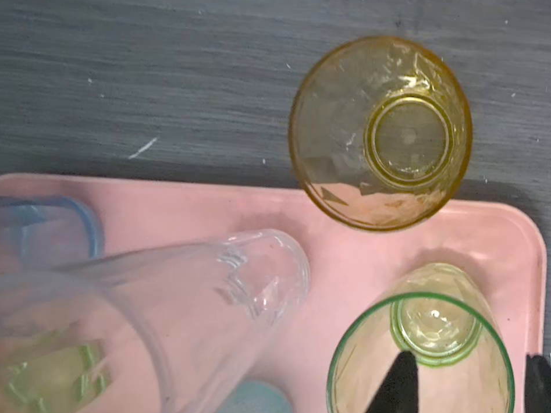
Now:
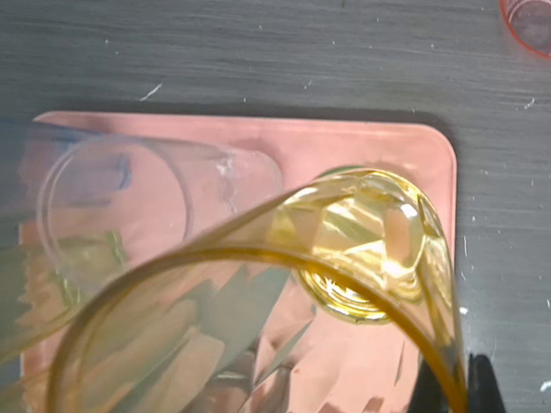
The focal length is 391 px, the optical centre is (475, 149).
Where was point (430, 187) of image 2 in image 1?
[508, 284]
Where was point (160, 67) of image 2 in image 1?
[156, 115]
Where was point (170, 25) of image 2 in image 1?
[172, 61]
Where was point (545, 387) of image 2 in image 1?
out of view
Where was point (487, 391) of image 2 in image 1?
on the gripper
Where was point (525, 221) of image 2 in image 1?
out of view
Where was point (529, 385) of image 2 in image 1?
out of view
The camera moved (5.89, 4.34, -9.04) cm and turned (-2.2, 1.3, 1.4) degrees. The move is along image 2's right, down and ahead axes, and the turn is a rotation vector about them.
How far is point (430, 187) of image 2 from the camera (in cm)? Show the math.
In image 1: (508, 284)
Lens distortion: small, but non-square pixels can throw off triangulation
Depth ≈ 35.8 cm
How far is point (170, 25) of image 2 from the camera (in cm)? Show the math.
In image 1: (172, 61)
Lens distortion: small, but non-square pixels can throw off triangulation
Depth ≈ 35.0 cm
